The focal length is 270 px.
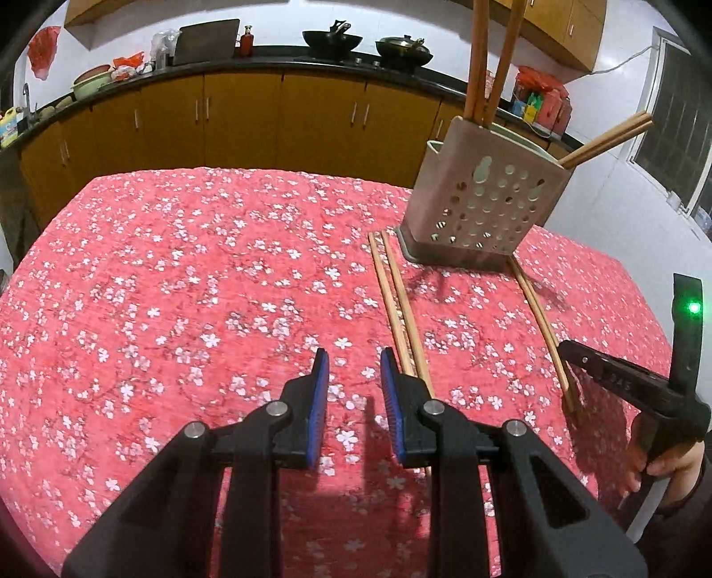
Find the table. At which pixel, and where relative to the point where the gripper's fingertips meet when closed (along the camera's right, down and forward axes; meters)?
(155, 289), offset (-0.161, -0.035, 0.049)

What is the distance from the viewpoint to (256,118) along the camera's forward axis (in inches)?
41.10

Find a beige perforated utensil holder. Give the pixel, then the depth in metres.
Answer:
(482,200), 0.210 metres

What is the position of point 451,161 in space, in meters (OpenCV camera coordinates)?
(0.074, -0.098, 0.183)

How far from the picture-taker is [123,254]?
19.3cm

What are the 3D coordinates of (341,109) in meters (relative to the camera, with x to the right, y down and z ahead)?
(-0.062, -0.843, 1.073)

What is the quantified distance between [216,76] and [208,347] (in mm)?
1317

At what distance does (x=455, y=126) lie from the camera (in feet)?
0.543

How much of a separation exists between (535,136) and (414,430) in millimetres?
1808

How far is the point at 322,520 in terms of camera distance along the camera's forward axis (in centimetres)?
10.7

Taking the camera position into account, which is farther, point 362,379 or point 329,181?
point 329,181

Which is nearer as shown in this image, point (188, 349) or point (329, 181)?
point (188, 349)

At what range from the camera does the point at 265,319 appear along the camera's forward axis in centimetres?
18.7

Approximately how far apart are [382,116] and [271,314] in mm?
1274

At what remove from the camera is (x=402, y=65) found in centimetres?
108.7

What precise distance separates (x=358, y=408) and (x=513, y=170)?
0.717ft

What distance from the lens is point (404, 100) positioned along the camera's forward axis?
106.1 cm

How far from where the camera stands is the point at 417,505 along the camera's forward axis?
0.119 meters

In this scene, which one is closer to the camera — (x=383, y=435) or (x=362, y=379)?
(x=383, y=435)
